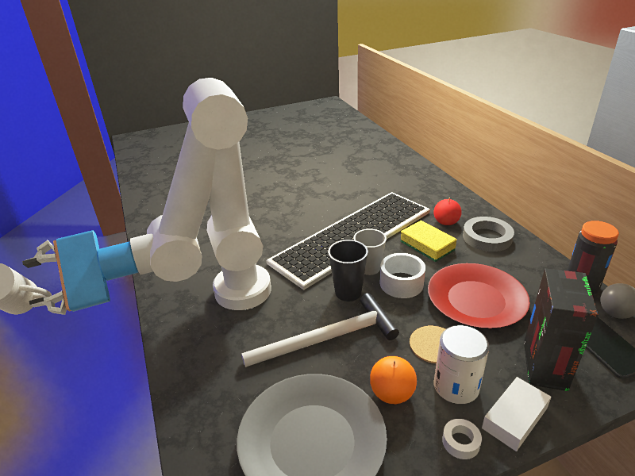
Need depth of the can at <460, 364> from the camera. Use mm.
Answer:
Approximately 732 millimetres
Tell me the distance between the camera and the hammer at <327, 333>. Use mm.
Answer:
Approximately 899 millimetres
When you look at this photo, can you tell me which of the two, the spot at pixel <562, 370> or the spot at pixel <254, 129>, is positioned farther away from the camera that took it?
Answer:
The spot at pixel <254, 129>
